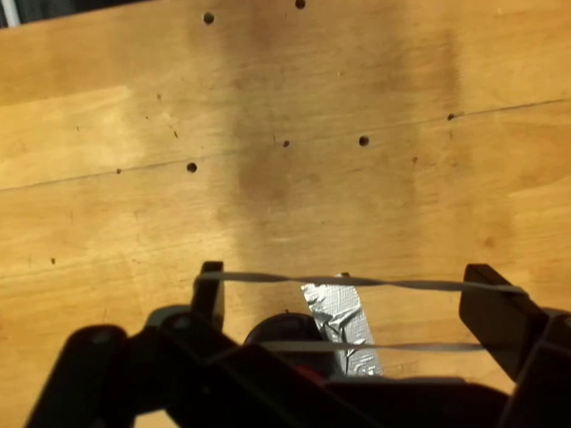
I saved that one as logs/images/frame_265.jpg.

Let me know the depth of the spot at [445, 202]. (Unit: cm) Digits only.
42.1
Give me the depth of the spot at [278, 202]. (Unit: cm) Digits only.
41.9
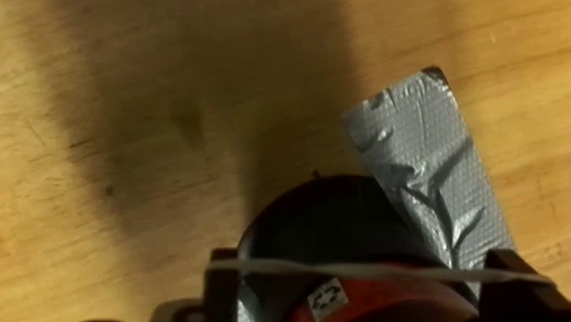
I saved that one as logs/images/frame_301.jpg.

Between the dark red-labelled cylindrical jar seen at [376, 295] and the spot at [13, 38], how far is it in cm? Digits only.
17.5
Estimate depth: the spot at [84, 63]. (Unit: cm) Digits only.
23.2
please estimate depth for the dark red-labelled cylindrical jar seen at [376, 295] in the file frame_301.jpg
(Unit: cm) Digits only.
16.9
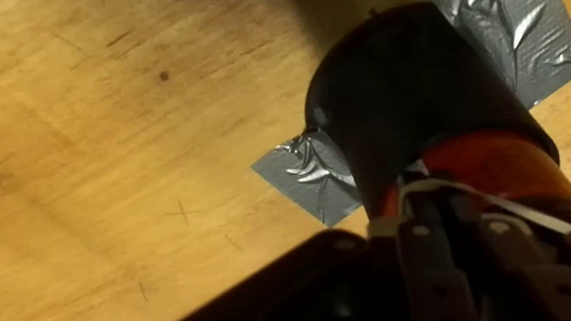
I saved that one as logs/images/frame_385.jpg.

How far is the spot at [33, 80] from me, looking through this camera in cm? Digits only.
22.5
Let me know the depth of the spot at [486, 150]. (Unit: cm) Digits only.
17.7
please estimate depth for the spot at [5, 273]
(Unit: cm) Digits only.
29.7
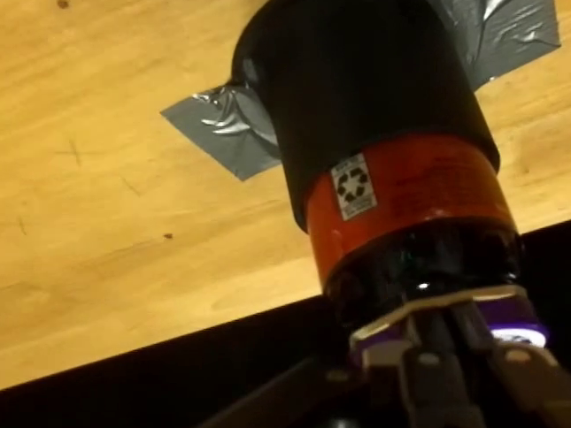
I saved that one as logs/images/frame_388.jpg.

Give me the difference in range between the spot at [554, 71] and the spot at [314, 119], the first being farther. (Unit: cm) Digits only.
8.2
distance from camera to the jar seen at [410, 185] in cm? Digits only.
20.1
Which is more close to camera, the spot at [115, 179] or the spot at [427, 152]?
spot at [427, 152]
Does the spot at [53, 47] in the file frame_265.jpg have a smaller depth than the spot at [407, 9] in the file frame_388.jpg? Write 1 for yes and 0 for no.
0
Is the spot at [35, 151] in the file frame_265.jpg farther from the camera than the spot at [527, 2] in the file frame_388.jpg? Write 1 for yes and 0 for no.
1
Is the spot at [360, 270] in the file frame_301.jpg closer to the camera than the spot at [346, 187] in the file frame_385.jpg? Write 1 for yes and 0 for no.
1
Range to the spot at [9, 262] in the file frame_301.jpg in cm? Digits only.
24.5
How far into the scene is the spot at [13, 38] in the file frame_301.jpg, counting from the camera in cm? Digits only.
22.7
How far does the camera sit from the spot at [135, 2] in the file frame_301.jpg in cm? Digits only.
23.0
